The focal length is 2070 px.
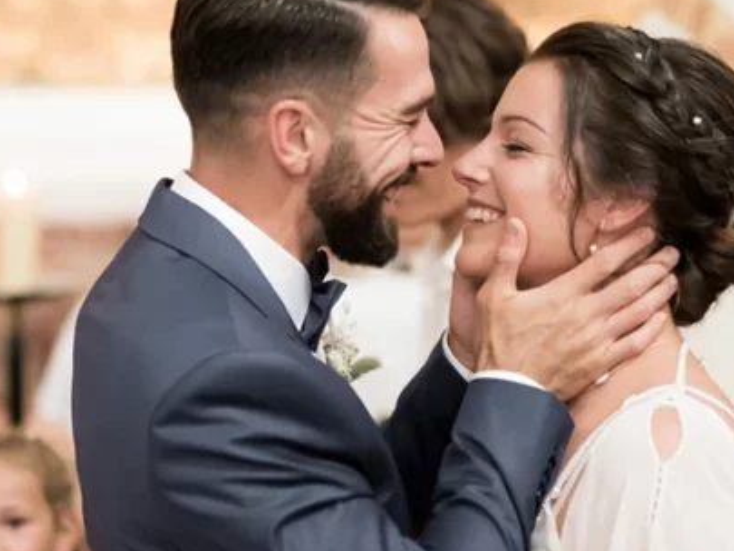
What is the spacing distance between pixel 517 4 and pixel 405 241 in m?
6.93

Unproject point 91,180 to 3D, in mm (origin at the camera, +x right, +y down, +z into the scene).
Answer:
(-1206, -416, 9080)

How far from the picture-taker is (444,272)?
3669 mm

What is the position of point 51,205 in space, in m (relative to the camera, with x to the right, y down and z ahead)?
(-1.37, -0.30, 9.02)

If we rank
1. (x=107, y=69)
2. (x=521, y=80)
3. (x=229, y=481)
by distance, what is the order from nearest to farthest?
(x=229, y=481), (x=521, y=80), (x=107, y=69)

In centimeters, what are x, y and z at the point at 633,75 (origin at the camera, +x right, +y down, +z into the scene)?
(29, -21, 223)

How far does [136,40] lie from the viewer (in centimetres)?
1044

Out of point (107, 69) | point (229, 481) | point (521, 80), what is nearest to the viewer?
point (229, 481)

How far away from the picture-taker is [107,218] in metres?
9.13

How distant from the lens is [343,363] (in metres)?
2.51

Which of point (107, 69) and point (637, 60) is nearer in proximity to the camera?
point (637, 60)

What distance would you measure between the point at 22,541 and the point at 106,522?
163 centimetres

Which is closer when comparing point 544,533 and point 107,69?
point 544,533

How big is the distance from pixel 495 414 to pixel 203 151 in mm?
410

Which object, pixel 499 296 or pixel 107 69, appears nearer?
pixel 499 296

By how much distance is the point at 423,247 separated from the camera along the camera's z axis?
154 inches

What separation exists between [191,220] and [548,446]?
0.43 meters

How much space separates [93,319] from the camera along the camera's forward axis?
2.10 m

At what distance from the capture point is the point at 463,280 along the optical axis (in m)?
2.39

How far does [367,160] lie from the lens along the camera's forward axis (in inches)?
83.8

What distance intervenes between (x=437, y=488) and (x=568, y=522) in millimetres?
192

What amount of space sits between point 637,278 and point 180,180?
50cm

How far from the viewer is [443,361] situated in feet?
8.01
